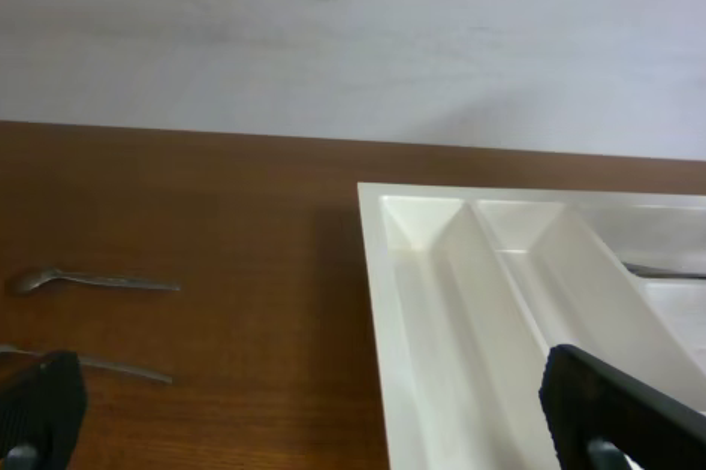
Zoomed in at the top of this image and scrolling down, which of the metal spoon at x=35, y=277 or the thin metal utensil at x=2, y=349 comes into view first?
the metal spoon
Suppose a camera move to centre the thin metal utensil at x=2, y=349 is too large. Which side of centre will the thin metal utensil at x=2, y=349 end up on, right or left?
right
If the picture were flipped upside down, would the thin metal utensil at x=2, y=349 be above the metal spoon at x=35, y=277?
yes
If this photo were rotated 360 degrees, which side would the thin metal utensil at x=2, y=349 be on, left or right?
left
